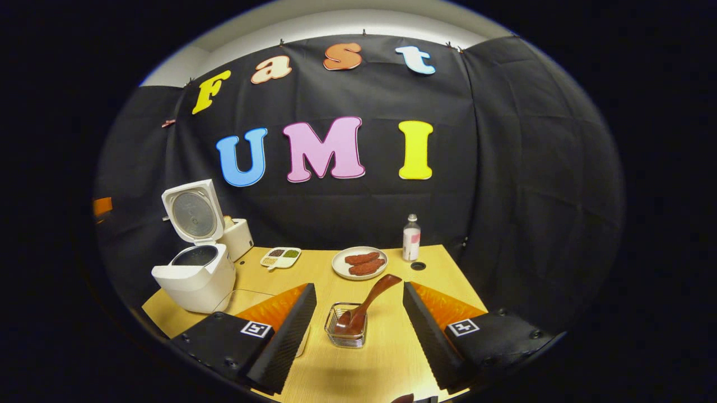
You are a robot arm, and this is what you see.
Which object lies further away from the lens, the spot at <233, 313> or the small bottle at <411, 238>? the small bottle at <411, 238>
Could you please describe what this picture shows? A fisheye view shows a two-fingered gripper over a light wooden table set with an open white rice cooker, a plate of food, a bottle and a small clear dish holding a spoon, with colourful letters on a black curtain behind.
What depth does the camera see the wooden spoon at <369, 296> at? 29.1 centimetres
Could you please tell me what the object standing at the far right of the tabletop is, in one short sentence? It is a small bottle with a pale label.
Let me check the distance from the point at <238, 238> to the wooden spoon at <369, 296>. 68.4 centimetres
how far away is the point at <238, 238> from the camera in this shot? 67.0 centimetres
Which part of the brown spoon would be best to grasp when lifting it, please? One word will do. Handle
